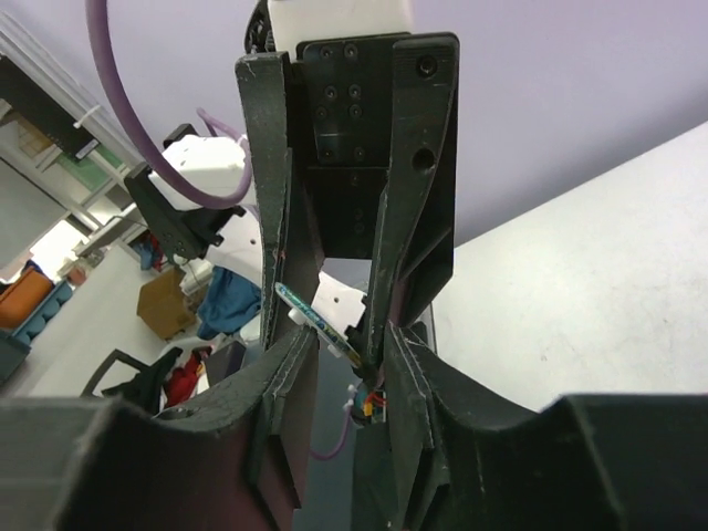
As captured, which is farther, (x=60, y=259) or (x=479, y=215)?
(x=60, y=259)

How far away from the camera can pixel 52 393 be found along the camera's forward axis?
2.053 meters

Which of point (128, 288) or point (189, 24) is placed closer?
point (189, 24)

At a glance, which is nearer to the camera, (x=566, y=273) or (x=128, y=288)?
(x=566, y=273)

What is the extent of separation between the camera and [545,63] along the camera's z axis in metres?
0.612

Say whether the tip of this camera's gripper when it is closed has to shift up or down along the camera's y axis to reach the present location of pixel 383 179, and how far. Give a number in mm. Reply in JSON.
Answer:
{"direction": "up", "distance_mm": 57}

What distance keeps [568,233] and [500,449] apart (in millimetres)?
660

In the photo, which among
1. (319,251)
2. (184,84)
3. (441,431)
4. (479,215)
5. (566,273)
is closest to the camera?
(441,431)

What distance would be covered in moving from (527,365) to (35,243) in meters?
2.832

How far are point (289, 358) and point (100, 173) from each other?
3027 mm

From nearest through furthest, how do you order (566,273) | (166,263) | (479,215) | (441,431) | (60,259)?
(441,431)
(566,273)
(479,215)
(60,259)
(166,263)

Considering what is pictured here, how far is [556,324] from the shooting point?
0.537m

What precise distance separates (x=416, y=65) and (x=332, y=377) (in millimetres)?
633

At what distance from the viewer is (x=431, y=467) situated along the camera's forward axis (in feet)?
0.232

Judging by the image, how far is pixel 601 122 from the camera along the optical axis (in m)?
0.658

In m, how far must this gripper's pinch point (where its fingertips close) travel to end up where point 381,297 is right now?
0.016

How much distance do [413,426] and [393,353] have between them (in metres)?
0.037

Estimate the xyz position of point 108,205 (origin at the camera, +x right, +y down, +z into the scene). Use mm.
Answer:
(-1556, -376, 2770)

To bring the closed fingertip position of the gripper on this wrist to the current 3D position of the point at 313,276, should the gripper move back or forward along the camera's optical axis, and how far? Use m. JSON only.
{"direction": "forward", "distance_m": 0.057}

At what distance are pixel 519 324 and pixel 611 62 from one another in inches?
15.44

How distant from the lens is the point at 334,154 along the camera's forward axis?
196 mm

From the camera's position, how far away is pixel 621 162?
693mm

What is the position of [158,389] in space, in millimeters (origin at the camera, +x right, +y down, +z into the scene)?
(-523, 342, 1173)

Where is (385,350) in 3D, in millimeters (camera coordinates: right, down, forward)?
(11, 29, 147)

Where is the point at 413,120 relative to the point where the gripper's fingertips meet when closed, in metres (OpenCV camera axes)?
(0.026, -0.072, 0.011)

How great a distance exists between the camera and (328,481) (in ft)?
1.917

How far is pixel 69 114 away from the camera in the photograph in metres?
0.743
